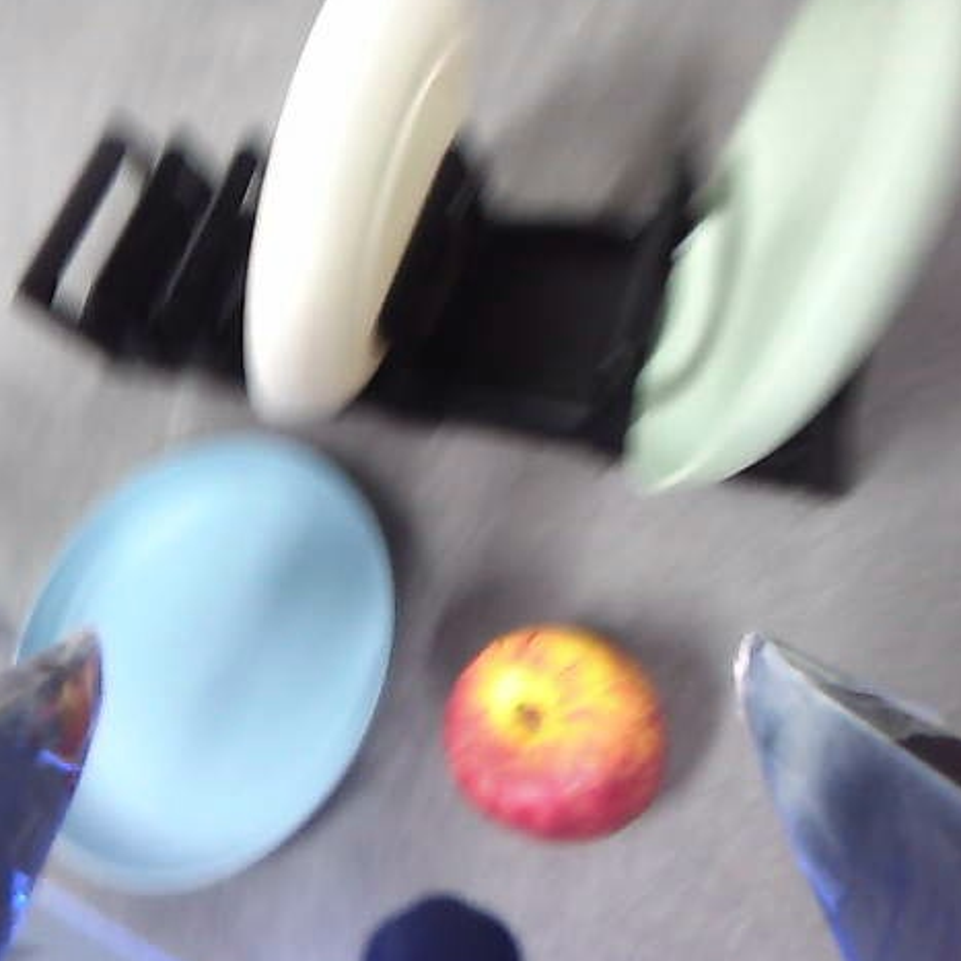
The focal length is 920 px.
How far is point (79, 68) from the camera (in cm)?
69.6
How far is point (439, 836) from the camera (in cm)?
36.2
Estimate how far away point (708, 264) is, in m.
0.392
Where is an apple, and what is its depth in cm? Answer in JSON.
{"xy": [556, 735], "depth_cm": 29.8}
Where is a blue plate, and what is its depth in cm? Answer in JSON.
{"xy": [231, 577], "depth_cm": 44.5}
